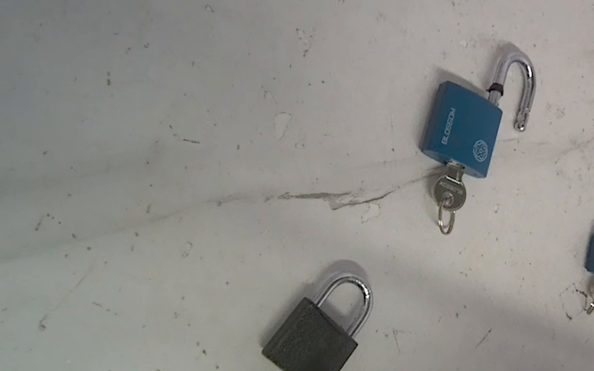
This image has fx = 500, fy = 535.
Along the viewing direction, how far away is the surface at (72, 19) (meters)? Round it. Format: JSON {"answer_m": 0.20}
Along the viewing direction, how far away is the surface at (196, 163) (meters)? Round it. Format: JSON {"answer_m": 0.22}
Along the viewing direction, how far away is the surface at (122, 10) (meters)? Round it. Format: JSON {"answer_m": 0.21}
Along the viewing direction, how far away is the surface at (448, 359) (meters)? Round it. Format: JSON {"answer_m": 0.25}
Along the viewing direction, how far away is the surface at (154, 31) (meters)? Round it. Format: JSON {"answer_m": 0.21}
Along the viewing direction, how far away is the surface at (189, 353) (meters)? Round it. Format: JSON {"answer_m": 0.21}
